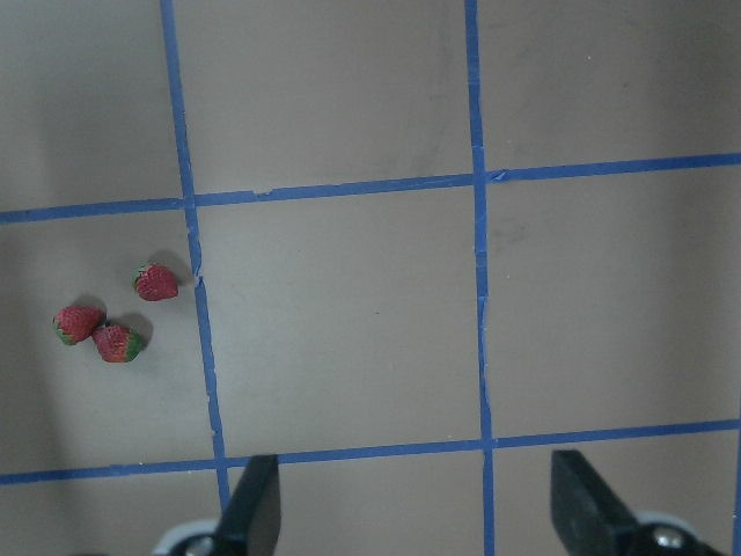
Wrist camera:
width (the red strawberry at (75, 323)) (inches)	1.3
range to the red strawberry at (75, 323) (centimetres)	44.1
